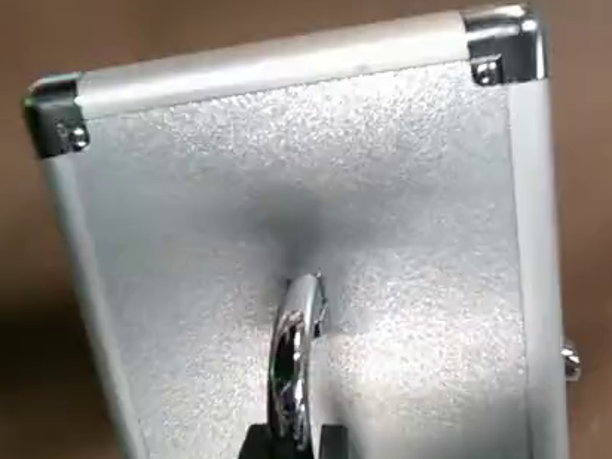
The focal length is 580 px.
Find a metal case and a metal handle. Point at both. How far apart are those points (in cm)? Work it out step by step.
Metal case: at (376, 156), depth ≈ 15.6 cm
Metal handle: at (300, 317), depth ≈ 14.1 cm
Offset across the image ≈ 4.6 cm
Depth offset = 15.6 - 14.1 = 1.5 cm
Total distance = sqrt(offset across the image^2 + depth offset^2) = sqrt(4.6^2 + 1.5^2) = 4.8 cm
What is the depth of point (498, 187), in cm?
15.6
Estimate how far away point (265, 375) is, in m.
0.17
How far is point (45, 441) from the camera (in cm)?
35.7
